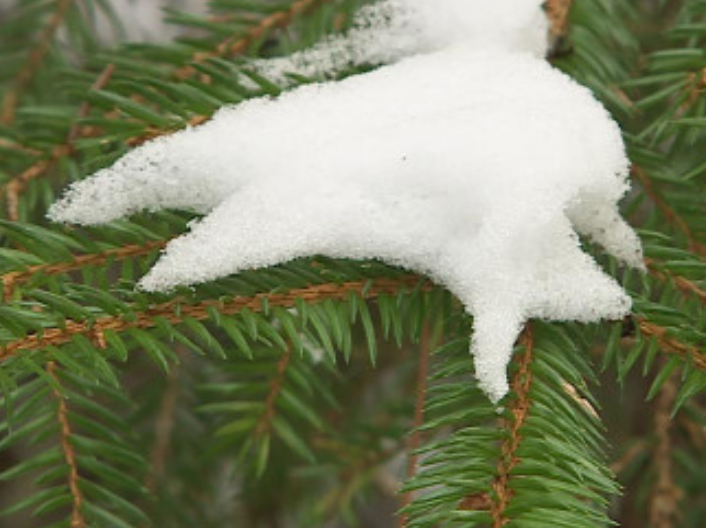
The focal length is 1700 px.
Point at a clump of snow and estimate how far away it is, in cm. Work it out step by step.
Location: (408, 169)
Edge pixels: (66, 191), (623, 156)
Span in pixels = √((623 − 66)² + (191 − 156)²) = 558 px
True span ≈ 11.5 cm
Depth = focal length × true span / span in pixels = 1700 × 11.5 / 558 = 35.0 cm
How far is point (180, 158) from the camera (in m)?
0.352
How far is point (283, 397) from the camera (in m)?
0.401
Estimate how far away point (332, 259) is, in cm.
35.2
